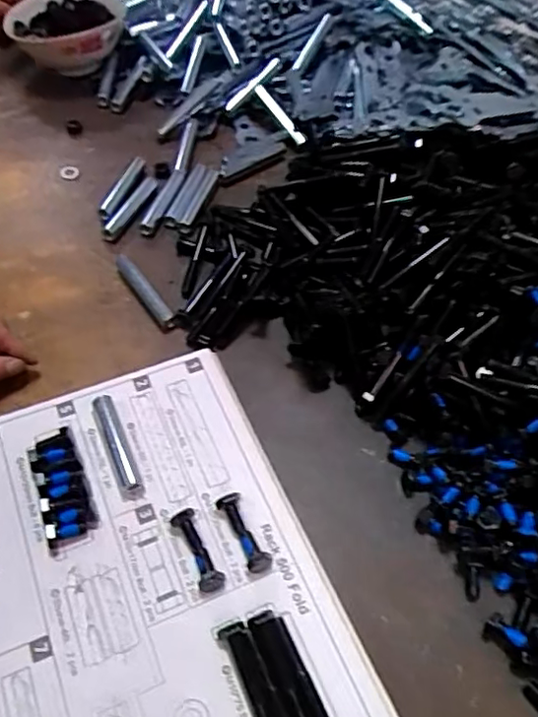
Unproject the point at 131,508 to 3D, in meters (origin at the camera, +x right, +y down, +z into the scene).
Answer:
(-0.094, 0.103, 0.394)

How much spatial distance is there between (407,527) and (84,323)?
32.4cm

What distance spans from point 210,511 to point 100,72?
58.0 cm

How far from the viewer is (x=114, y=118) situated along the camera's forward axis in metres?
0.685

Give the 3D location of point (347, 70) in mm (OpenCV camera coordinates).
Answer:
(91, -337, 706)

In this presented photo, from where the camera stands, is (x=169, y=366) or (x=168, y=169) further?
(x=168, y=169)

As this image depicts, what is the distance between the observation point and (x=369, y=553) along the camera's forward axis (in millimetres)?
422

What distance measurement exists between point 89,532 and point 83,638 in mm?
65

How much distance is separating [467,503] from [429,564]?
0.052 meters

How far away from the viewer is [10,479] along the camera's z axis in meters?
0.398

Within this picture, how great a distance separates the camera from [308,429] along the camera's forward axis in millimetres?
477

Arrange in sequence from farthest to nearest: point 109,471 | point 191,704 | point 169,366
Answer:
point 169,366, point 109,471, point 191,704

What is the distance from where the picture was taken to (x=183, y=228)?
1.941 ft

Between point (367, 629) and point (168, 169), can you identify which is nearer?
point (367, 629)

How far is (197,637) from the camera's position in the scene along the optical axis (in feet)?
1.149

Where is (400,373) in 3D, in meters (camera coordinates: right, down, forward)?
(0.107, 0.013, 0.483)

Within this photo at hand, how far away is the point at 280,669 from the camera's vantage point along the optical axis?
0.336 metres

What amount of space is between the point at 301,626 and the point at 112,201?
0.449 m

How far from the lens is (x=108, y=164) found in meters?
0.645

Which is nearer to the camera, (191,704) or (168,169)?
(191,704)

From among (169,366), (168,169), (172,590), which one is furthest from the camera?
(168,169)

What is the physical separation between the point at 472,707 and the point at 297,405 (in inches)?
9.56

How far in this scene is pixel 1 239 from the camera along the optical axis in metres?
0.569
